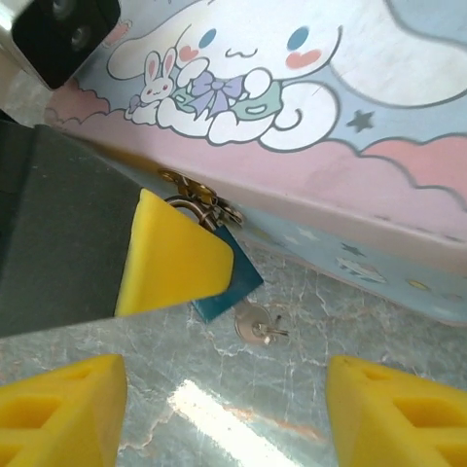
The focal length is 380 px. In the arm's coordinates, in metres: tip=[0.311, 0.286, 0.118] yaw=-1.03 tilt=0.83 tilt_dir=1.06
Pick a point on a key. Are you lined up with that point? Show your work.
Key: pixel (259, 327)
Where the gripper would land if lowered straight down: (329, 350)
Gap right in the image ≈ -0.035 m
Gap up in the image ≈ 0.009 m
Image right, in the arm's axes = (cos(yaw), sin(yaw)) = (cos(-1.03), sin(-1.03)) = (0.515, -0.857)
Image up, in the arm's axes = (-sin(yaw), cos(yaw)) = (0.857, 0.515)
Move = gap right × image right + gap up × image up = -0.035 × (0.515, -0.857) + 0.009 × (0.857, 0.515) = (-0.010, 0.035) m
Goal = tip + move = (0.311, 0.286) + (-0.010, 0.035) = (0.301, 0.321) m
Distance to move = √((-0.010)² + 0.035²) = 0.036 m
Lined up (within 0.02 m)? 0.036 ≥ 0.02, so no
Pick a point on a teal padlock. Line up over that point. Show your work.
Teal padlock: pixel (233, 286)
Where the gripper would land if lowered straight down: (329, 350)
Gap right in the image ≈ -0.012 m
Gap up in the image ≈ 0.023 m
Image right, in the arm's axes = (cos(yaw), sin(yaw)) = (cos(-1.03), sin(-1.03)) = (0.515, -0.857)
Image up, in the arm's axes = (-sin(yaw), cos(yaw)) = (0.857, 0.515)
Move = gap right × image right + gap up × image up = -0.012 × (0.515, -0.857) + 0.023 × (0.857, 0.515) = (0.014, 0.022) m
Goal = tip + move = (0.311, 0.286) + (0.014, 0.022) = (0.325, 0.308) m
Distance to move = √(0.014² + 0.022²) = 0.026 m
Already lined up (within 0.02 m)? 0.026 ≥ 0.02, so no
